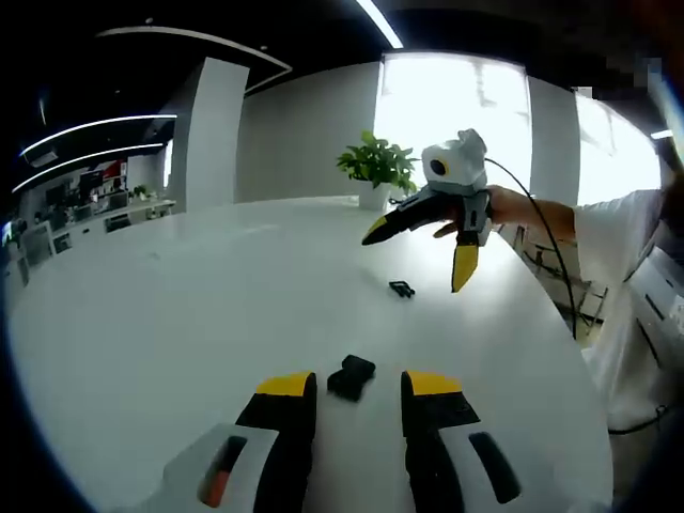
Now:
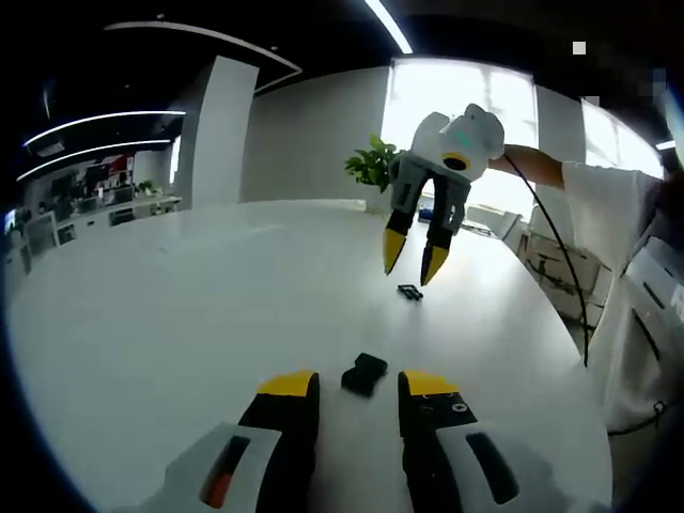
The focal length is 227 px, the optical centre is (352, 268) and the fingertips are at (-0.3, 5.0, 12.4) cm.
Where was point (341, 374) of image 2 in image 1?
[327, 377]
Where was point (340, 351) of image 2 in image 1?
[332, 352]
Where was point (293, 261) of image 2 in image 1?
[284, 261]
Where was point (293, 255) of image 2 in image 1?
[284, 255]
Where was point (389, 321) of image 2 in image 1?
[381, 319]
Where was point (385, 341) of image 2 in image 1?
[377, 340]
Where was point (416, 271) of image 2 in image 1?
[407, 268]
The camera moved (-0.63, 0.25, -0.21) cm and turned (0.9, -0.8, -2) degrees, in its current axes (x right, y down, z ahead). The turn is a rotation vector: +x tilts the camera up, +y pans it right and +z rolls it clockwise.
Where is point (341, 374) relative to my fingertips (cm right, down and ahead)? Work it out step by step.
In image 1: (327, 377)
Lens distortion: too large to triangulate
Depth by eye ≈ 13.1 cm
Right of the camera ≈ -0.7 cm
Down from the camera ≈ 6.6 cm
Offset = (right, down, depth) - fingertips = (-0.7, 6.6, 13.1) - (-0.3, 5.0, 12.4) = (-0.4, 1.6, 0.7) cm
Between the fingers? maybe
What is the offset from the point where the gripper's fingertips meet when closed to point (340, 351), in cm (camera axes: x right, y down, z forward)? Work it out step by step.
In image 1: (332, 352)
Lens distortion: small
Corrected for the turn = (332, 352) rotated by (-0.9, 0.8, 2) degrees = (332, 355)
Parallax in x = 332 - 340 = -8 px, too small to triangulate
Depth by eye ≈ 15.2 cm
Right of the camera ≈ -0.8 cm
Down from the camera ≈ 5.8 cm
Offset = (right, down, depth) - fingertips = (-0.8, 5.8, 15.2) - (-0.3, 5.0, 12.4) = (-0.5, 0.8, 2.8) cm
Between the fingers? no
